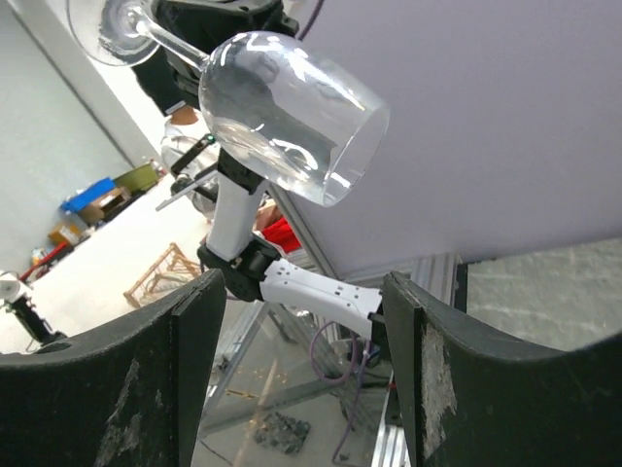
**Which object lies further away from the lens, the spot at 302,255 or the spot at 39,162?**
spot at 39,162

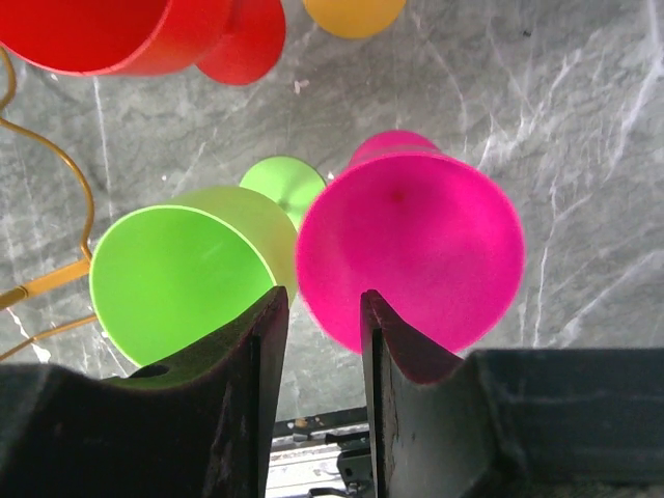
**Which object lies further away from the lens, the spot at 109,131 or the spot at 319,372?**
spot at 319,372

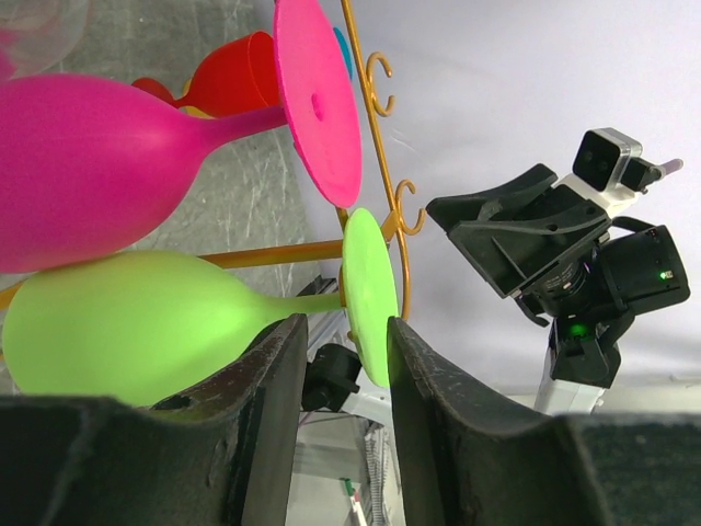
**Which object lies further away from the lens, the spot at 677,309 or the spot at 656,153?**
spot at 677,309

